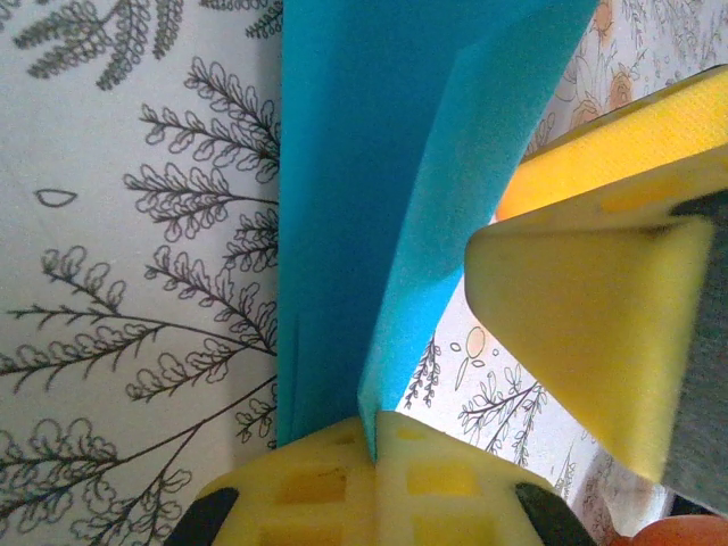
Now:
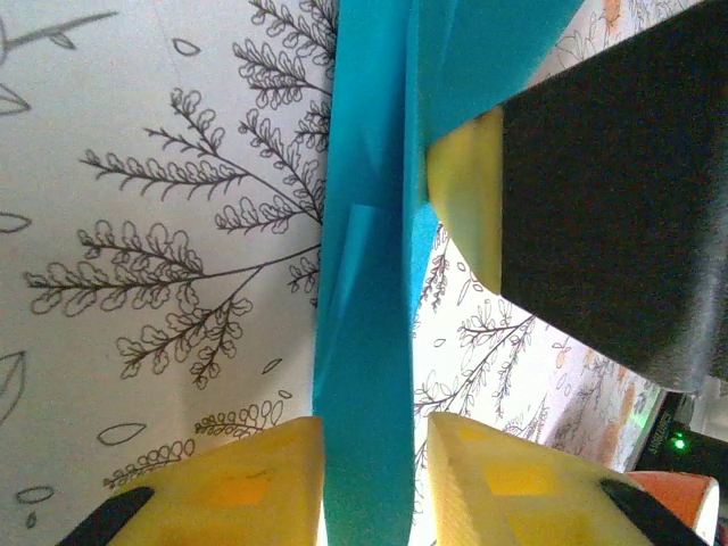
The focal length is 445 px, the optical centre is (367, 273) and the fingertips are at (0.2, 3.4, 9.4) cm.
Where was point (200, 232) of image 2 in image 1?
[108, 412]
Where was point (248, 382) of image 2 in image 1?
out of view
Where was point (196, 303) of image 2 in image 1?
[112, 497]
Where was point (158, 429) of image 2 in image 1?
out of view
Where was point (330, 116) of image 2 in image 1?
[274, 226]
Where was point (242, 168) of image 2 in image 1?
[156, 320]
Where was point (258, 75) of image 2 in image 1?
[164, 204]
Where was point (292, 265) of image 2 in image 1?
[240, 412]
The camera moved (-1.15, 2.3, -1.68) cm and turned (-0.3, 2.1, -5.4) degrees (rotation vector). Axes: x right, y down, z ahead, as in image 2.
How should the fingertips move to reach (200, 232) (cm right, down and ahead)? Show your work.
In image 1: (108, 412)
Lens distortion: small
With the camera's turn undone = (108, 412) rotated by (0.3, -2.1, 5.4) degrees = (74, 386)
Disparity in y = 386 - 232 = 154 px
Pixels from centre = 386 - 273 = 113 px
Depth = (focal length * move down - pixels from centre * move ahead) / disparity = (445 * 2.3 - 113 * (-1.68)) / 154 = (1023.5 - (-189.84)) / 154 = 1213.34 / 154 = 7.9 cm
Right of the camera = (x - centre x) * depth / focal length = (200 - 367) * 7.9 / 445 = -3.0 cm
Down from the camera = (y - centre y) * depth / focal length = (232 - 273) * 7.9 / 445 = -0.7 cm
Offset = (right, down, depth) - fingertips = (-3.0, -0.7, 7.9) - (0.2, 3.4, 9.4) = (-3.2, -4.1, -1.5) cm
Would the fingertips close on that exact spot? no
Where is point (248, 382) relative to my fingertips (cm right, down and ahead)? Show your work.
In image 1: out of view, so can't triangulate
Estimated depth: about 8.9 cm
Right of the camera = (x - centre x) * depth / focal length = (248 - 367) * 8.9 / 445 = -2.4 cm
Down from the camera = (y - centre y) * depth / focal length = (382 - 273) * 8.9 / 445 = 2.2 cm
Offset = (right, down, depth) - fingertips = (-2.4, 2.2, 8.9) - (0.2, 3.4, 9.4) = (-2.6, -1.2, -0.5) cm
Would the fingertips close on that exact spot? maybe
